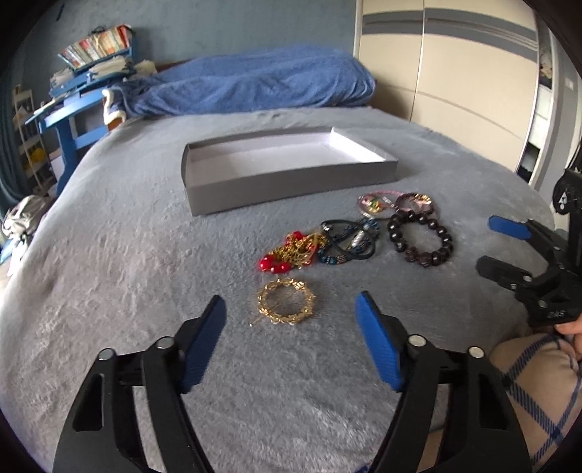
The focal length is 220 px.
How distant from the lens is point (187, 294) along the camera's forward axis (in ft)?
0.508

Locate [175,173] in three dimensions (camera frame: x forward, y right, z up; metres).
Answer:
(0.322, -0.190, 0.110)

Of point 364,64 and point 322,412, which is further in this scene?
point 364,64

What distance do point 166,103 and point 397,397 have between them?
1161 mm

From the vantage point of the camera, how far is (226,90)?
32.87 inches

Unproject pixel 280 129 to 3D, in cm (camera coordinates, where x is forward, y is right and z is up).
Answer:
(38.7, -2.0, 20.8)

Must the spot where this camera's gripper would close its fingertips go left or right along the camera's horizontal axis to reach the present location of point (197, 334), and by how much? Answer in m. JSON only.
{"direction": "left", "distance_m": 0.036}

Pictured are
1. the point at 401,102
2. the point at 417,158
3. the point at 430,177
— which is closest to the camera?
the point at 430,177

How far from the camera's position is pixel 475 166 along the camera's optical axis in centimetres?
45.4

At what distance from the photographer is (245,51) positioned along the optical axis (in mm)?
1273

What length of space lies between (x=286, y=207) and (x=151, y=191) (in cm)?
20.4

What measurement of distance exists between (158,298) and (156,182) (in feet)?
0.764

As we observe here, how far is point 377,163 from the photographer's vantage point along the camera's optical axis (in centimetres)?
27.8

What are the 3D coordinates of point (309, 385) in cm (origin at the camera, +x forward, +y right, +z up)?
(10.9, 1.1, -8.3)

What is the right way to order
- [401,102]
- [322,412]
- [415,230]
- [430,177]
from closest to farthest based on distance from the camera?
[322,412] < [415,230] < [430,177] < [401,102]

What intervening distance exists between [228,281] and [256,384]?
0.082m

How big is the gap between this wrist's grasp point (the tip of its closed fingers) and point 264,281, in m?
0.043

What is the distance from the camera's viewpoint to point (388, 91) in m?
1.439

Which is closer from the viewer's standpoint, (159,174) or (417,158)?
(159,174)

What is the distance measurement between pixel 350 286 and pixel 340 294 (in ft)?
0.037

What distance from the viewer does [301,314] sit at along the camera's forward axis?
0.143 metres

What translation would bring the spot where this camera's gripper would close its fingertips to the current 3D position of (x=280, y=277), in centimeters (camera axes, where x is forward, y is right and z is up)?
(4.2, -0.8, 0.6)

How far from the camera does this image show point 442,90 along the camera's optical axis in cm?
97.3

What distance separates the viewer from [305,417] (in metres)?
0.094

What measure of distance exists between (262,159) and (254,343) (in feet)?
0.986

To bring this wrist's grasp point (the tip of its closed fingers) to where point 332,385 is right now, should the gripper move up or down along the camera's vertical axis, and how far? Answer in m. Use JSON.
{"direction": "down", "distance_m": 0.049}
